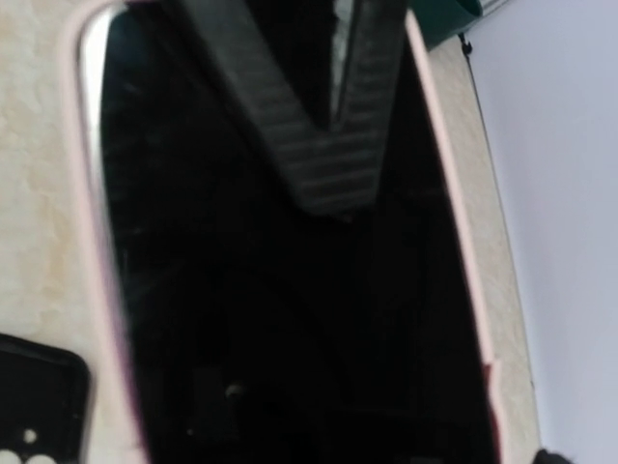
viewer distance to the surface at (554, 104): 560 mm
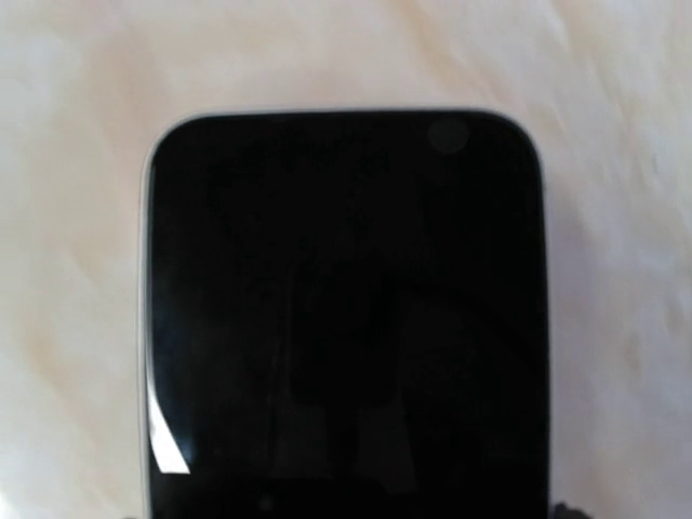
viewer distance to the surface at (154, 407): 88 mm
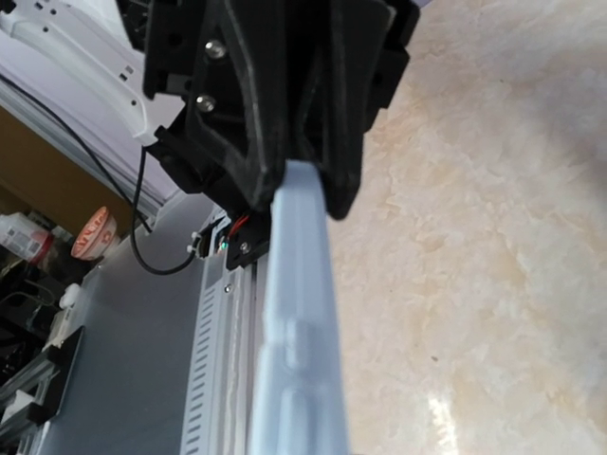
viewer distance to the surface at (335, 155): 118 mm
